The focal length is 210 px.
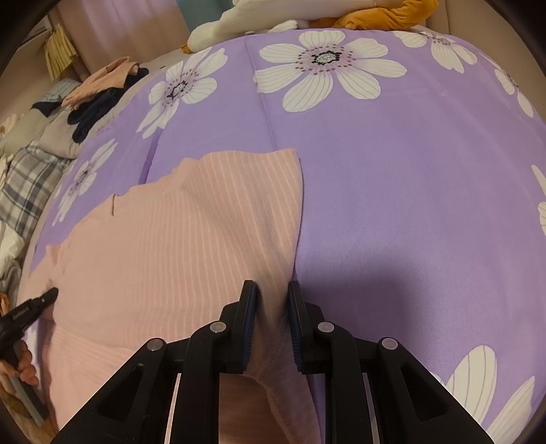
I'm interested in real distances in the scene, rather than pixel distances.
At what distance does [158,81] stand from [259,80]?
317 millimetres

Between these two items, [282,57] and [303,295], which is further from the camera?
[282,57]

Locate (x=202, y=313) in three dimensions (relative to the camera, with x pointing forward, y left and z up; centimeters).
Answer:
(11.5, 4.2, -4.7)

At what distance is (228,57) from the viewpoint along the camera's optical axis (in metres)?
0.295

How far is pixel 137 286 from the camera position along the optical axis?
0.457 feet

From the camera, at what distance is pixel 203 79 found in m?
0.309

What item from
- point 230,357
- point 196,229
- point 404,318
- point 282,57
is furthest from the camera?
point 282,57

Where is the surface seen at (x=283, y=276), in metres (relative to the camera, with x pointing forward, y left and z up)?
(0.115, -0.006, -0.023)

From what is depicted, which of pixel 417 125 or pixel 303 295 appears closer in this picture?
pixel 303 295

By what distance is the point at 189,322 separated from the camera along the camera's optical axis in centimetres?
11.3

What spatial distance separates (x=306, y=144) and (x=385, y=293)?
0.451 feet

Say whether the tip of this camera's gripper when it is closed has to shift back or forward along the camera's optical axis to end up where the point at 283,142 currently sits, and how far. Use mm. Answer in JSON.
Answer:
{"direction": "forward", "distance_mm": 55}

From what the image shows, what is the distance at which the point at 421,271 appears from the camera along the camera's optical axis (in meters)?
0.100

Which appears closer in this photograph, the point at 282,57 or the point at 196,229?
the point at 196,229

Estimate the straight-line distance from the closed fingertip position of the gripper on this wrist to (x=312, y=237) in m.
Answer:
0.042

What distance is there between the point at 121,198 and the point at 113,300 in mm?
131

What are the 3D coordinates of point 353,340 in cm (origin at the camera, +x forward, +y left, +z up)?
(6.9, -3.0, -4.0)

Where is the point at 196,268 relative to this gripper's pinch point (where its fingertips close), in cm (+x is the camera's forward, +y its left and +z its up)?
(0.4, 5.2, 1.4)

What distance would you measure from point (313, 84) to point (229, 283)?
9.88 inches

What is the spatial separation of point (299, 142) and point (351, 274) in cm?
12.6

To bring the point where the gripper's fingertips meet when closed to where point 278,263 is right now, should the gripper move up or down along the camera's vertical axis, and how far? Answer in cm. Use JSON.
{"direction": "up", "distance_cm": 2.0}

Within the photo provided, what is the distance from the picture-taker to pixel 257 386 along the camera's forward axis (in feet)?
0.289

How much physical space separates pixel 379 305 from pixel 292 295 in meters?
0.050

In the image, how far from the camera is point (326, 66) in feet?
0.726

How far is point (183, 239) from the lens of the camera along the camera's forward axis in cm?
14.7

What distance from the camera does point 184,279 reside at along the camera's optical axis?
13.1 cm

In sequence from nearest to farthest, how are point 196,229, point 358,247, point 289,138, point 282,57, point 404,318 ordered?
point 404,318, point 358,247, point 196,229, point 289,138, point 282,57
